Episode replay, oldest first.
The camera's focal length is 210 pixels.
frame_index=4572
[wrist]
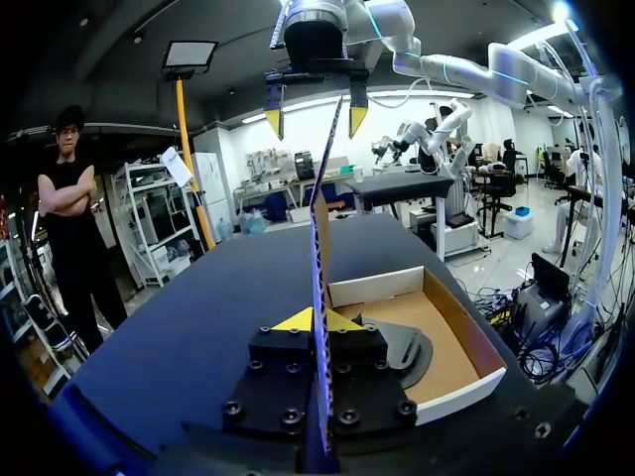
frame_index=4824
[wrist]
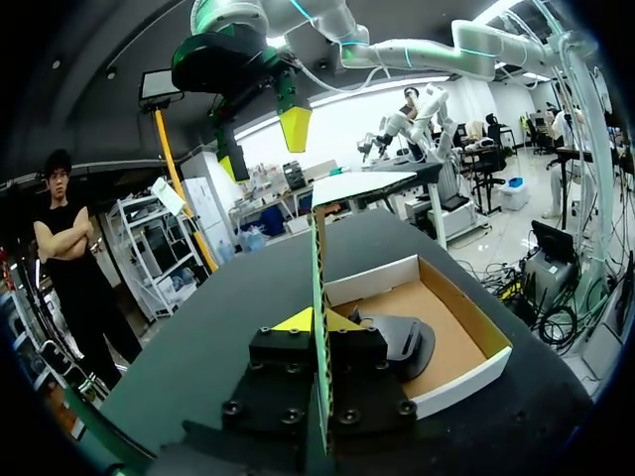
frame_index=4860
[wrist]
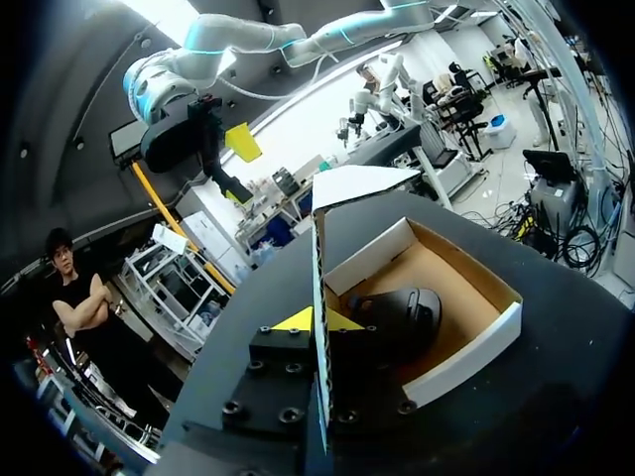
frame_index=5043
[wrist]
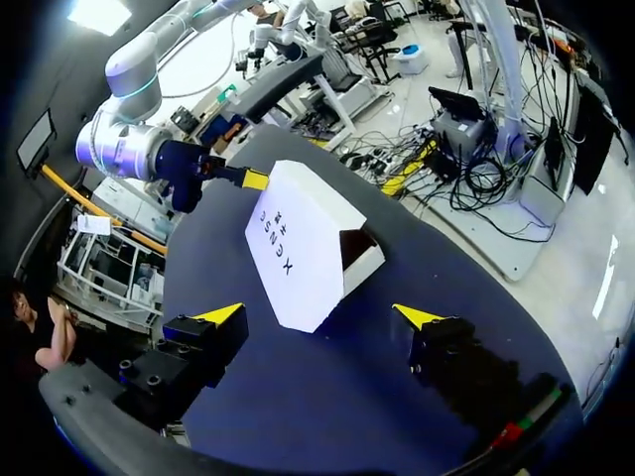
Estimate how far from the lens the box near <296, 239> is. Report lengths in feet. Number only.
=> 0.7
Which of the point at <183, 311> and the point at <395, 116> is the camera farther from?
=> point at <395, 116>
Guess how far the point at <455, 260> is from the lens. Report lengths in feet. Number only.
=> 0.6
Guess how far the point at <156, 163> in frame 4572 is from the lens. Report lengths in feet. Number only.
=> 8.3
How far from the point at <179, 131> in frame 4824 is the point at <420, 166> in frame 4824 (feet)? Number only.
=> 15.9
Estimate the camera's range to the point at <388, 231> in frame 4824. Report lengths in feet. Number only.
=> 1.6
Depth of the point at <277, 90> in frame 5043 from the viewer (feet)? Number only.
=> 3.6
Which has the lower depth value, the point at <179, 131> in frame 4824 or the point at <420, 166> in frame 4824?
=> point at <420, 166> in frame 4824
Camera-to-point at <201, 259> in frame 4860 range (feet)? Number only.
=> 3.2
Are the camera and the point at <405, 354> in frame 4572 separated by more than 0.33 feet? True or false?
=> True.
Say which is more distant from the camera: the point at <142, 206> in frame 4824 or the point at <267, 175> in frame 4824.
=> point at <267, 175> in frame 4824
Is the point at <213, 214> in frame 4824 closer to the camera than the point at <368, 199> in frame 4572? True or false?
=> False.
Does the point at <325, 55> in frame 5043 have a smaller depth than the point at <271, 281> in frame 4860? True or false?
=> False.
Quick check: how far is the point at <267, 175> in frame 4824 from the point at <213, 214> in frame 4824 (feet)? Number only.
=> 5.3
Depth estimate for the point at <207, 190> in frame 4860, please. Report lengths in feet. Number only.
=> 15.9
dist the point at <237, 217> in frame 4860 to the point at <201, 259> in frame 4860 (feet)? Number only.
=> 14.3
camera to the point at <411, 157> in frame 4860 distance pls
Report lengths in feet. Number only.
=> 6.4
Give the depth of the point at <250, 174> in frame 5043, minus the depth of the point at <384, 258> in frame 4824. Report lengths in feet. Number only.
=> -0.3
